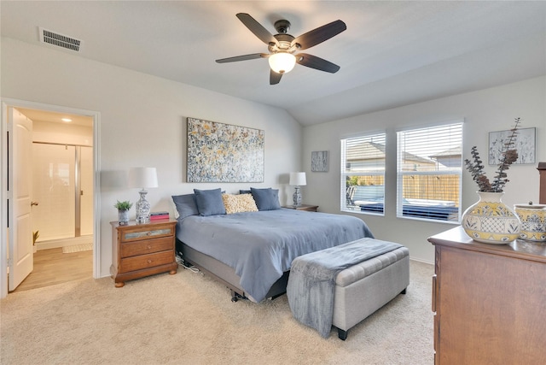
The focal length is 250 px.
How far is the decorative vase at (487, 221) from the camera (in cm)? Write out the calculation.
Edge pixels: (461, 223), (520, 223)
Physical size ≈ 24.2 cm
Apparent size = 520 - 461 = 59 px
Distance = focal length · physical size / apparent size = 250 · 24.2 / 59 = 102.5 cm
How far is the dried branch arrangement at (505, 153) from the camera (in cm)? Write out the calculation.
Edge pixels: (519, 117), (479, 191)
Physical size ≈ 36.1 cm
Apparent size = √((519 - 479)² + (191 - 117)²) = 84 px
Distance = focal length · physical size / apparent size = 250 · 36.1 / 84 = 107.4 cm
